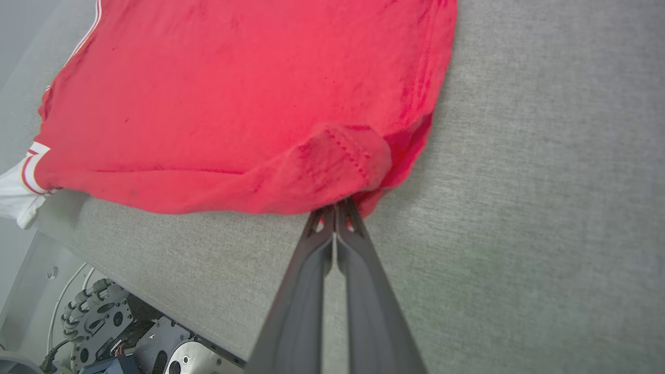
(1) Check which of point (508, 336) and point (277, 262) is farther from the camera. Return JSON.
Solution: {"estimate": "point (277, 262)"}
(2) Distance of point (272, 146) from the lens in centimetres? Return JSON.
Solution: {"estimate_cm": 16.5}
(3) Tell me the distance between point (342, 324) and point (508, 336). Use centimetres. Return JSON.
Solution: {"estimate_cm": 8.3}
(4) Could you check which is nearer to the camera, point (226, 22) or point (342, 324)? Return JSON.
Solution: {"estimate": "point (342, 324)"}
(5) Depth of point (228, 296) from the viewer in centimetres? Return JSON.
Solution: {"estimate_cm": 17.5}
